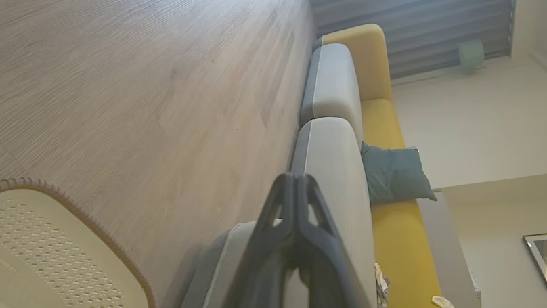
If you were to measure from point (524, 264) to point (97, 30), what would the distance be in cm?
253.7

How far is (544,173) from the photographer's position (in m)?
2.127

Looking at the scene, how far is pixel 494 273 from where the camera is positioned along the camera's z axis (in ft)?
6.556

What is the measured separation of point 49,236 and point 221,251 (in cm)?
40.8

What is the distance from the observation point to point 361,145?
2117 mm

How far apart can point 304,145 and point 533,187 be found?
178.4cm

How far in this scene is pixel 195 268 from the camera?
33.61 inches

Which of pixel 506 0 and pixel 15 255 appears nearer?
pixel 15 255

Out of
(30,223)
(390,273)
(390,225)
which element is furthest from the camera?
(390,225)

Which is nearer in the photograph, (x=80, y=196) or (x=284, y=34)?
(x=80, y=196)

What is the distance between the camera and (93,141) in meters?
0.629

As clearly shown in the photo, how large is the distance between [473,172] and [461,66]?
157.8cm

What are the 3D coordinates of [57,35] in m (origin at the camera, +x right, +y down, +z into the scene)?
(-0.369, -0.204, 0.588)

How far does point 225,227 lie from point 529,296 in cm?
195.1

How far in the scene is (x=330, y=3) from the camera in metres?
3.391

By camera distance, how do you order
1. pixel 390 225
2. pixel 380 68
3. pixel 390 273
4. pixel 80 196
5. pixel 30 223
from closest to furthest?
pixel 30 223 → pixel 80 196 → pixel 390 273 → pixel 390 225 → pixel 380 68

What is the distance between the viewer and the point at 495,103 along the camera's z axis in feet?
9.305

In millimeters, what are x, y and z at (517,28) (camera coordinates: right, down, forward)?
(2436, -1256, 3035)

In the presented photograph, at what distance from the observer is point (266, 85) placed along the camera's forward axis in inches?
62.71

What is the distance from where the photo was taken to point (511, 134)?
249.6 cm

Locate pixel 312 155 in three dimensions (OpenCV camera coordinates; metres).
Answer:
(0.191, 0.007, 1.641)

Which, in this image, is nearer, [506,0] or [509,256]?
[509,256]

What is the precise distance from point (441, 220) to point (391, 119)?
929 millimetres
